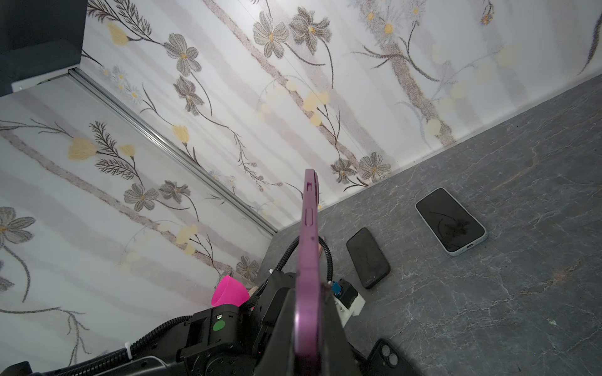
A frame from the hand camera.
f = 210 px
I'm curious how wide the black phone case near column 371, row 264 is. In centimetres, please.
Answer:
7.5
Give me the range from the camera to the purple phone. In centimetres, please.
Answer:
7.1
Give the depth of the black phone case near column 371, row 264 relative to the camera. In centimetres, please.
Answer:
49.6
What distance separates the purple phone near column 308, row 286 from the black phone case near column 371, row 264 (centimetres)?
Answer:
47.4
